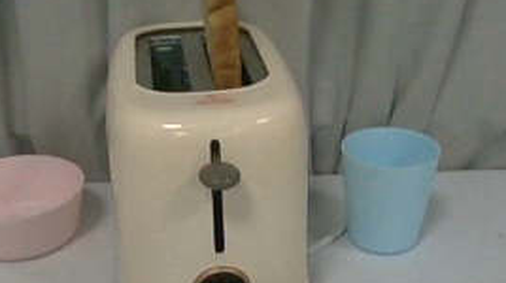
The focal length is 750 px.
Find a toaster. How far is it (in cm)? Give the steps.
Pixel: (208, 163)
Endpoints: (111, 175), (307, 163)
Size in pixels = sqrt((307 - 111)^2 + (175 - 163)^2) = 196 px
True size: about 12.3 cm
Distance = focal length * true size / size in pixels = 750 * 12.3 / 196 = 47.1 cm
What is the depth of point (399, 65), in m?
0.64
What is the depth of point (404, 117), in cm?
67.2
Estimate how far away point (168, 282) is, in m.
0.49
